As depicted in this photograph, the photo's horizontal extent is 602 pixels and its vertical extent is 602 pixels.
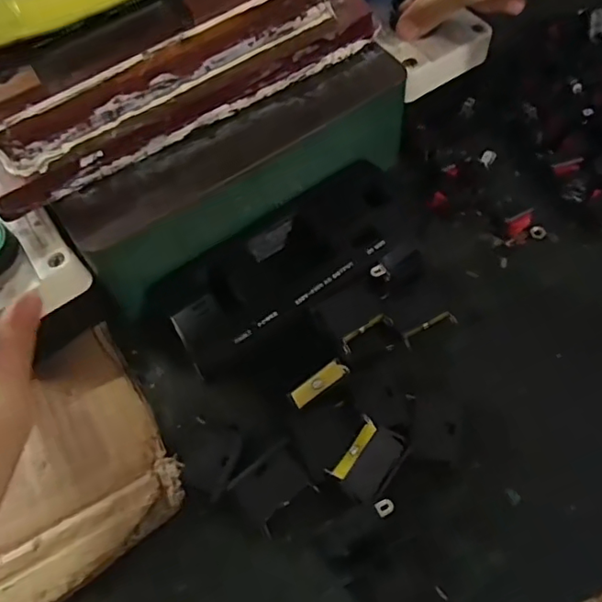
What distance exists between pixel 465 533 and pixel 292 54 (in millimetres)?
243

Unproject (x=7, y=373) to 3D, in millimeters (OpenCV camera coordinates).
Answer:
(-116, 29, 228)

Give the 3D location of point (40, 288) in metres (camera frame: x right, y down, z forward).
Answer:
(-0.121, -0.006, 0.268)

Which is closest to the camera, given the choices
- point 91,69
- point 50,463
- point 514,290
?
point 91,69

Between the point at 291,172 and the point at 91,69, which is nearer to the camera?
the point at 91,69

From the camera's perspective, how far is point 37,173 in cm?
26.6

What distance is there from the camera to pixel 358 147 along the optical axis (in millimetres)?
322

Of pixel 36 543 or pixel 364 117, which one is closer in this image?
pixel 36 543

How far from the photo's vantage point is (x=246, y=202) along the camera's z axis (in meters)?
0.297

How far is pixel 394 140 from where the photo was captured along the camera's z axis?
1.100 feet

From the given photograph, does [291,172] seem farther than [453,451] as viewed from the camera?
Yes

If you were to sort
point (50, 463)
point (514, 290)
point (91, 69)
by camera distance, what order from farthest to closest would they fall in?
point (514, 290)
point (50, 463)
point (91, 69)

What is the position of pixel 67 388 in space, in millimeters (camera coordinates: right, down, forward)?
(-121, 46, 298)

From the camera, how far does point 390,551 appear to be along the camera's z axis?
239 millimetres

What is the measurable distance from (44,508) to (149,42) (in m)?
0.220

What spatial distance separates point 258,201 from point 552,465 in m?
0.191

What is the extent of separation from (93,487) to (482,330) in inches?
8.12

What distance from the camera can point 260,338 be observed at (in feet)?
0.914

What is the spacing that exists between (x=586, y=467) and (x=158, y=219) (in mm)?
229

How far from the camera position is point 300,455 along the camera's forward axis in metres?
0.266

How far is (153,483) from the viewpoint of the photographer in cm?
26.8

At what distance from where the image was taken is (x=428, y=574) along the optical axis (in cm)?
23.8

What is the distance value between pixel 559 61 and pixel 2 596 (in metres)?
0.427
